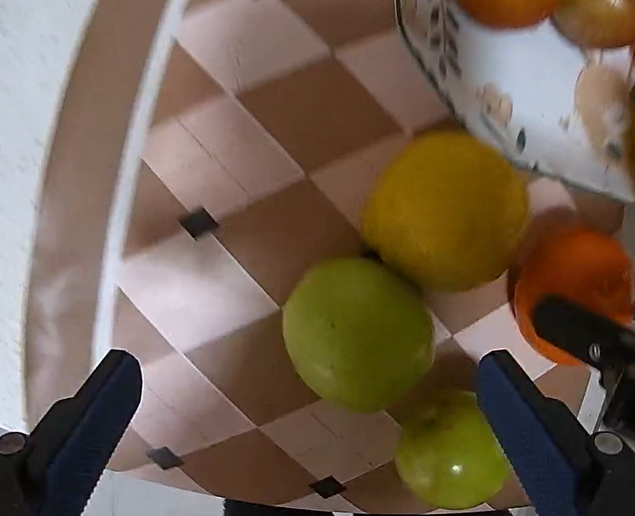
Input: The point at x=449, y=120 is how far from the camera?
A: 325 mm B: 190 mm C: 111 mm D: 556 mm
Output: B
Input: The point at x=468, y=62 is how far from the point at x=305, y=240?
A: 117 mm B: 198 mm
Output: A
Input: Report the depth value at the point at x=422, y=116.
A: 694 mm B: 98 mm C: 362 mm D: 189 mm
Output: D
